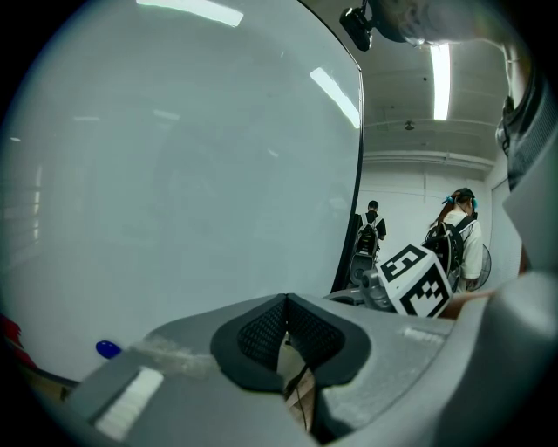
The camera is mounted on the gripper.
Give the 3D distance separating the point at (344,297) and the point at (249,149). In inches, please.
9.4 inches.
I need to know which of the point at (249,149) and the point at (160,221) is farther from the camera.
The point at (249,149).
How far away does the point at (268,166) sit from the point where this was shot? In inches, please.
6.0 inches.
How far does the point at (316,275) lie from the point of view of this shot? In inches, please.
9.7 inches.
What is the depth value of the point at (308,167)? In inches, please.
7.6 inches.
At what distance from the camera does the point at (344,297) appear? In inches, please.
6.8 inches.
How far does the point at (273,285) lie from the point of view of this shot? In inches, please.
7.2 inches.
